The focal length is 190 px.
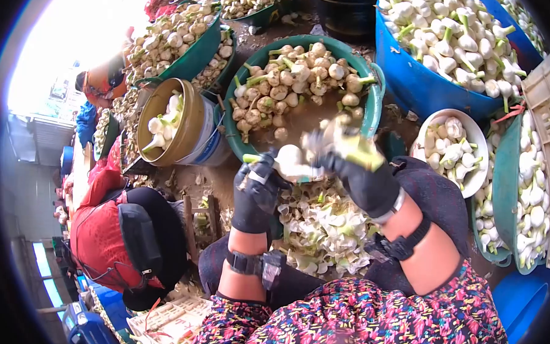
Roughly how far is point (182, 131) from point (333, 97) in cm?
50.4

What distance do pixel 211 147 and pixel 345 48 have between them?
1.990 ft

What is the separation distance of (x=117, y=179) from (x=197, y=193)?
441 mm

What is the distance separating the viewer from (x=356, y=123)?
0.58 meters

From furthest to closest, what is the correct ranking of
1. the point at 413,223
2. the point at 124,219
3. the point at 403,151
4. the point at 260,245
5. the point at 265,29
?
the point at 265,29 > the point at 403,151 > the point at 124,219 > the point at 260,245 > the point at 413,223

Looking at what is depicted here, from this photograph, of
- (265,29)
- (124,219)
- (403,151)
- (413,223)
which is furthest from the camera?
(265,29)

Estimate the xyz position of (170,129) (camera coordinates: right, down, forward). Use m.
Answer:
(-0.370, -0.148, 0.582)

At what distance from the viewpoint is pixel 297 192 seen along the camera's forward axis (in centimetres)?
69.9

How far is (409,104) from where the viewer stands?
52.5cm

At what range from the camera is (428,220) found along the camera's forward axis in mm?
180

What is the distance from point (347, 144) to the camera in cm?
20.1

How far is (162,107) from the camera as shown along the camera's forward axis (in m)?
0.61

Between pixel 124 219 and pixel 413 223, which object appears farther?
pixel 124 219

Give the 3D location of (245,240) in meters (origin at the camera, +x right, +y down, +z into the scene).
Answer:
(-0.049, 0.109, 0.284)

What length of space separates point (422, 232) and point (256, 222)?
24.3 cm

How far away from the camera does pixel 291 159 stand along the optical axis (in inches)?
10.85

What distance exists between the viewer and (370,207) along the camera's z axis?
204mm

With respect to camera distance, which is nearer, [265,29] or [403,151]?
[403,151]

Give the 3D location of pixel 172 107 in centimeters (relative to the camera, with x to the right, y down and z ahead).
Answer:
(-36.9, -22.9, 57.5)

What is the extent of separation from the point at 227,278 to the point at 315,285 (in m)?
0.26

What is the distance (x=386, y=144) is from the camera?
598 mm

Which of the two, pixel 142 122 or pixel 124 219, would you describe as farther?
pixel 142 122

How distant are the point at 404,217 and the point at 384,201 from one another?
0.04 meters
